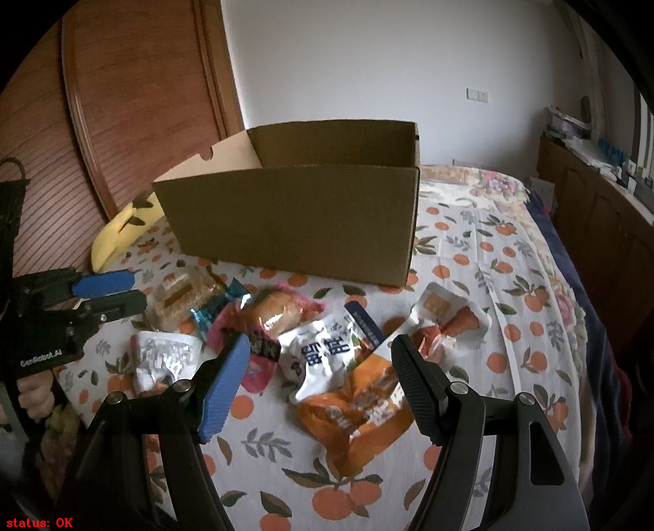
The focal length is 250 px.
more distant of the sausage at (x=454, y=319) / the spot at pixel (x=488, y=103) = the spot at pixel (x=488, y=103)
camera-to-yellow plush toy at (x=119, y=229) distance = 0.560 metres
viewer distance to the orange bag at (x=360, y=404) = 0.148 metres
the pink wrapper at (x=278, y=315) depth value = 0.196 metres
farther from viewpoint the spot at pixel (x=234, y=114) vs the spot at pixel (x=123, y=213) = the spot at pixel (x=234, y=114)
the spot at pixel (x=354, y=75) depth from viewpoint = 1.433 metres
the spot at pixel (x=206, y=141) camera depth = 0.972 metres
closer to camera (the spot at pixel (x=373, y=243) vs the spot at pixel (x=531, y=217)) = the spot at pixel (x=373, y=243)
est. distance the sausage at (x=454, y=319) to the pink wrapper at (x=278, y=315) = 0.144 metres
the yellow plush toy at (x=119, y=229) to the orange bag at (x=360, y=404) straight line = 0.773 metres
